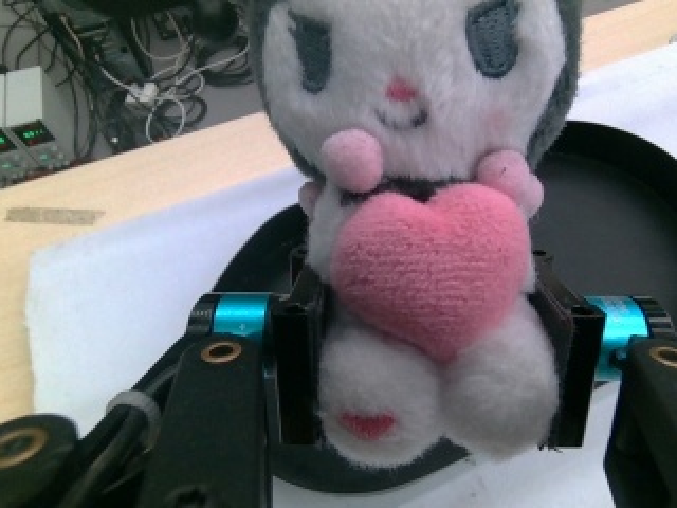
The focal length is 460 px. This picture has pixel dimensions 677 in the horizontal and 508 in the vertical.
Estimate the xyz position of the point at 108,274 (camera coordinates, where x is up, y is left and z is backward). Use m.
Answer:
(-0.012, 0.137, -0.284)

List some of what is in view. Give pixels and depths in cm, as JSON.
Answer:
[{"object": "tray", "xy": [652, 227], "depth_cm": 27.3}, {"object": "plush", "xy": [422, 227], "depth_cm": 5.5}]

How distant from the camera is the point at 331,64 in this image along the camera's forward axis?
61 mm

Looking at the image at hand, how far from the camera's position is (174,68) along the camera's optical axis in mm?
1397

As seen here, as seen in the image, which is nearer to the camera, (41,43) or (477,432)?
(477,432)

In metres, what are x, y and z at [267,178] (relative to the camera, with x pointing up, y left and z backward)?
(0.052, 0.048, -0.319)

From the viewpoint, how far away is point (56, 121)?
3.896ft

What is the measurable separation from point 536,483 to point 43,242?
1.101ft

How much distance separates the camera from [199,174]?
1.139ft

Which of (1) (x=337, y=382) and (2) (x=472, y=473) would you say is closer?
(1) (x=337, y=382)

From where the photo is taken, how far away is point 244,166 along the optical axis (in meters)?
0.35

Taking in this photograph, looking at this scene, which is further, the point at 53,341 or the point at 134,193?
the point at 134,193

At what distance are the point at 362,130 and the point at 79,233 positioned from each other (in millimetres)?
320

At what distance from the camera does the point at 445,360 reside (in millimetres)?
58

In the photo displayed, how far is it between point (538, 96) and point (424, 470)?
0.19 metres

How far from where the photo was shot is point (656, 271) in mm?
257

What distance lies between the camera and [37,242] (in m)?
0.33

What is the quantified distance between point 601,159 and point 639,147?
0.083ft
